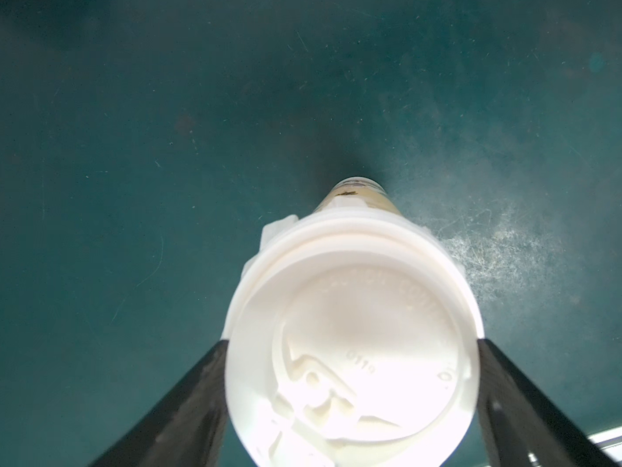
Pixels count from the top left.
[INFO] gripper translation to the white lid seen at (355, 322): right 1 millimetre, up 15 millimetres, forward 1 millimetre
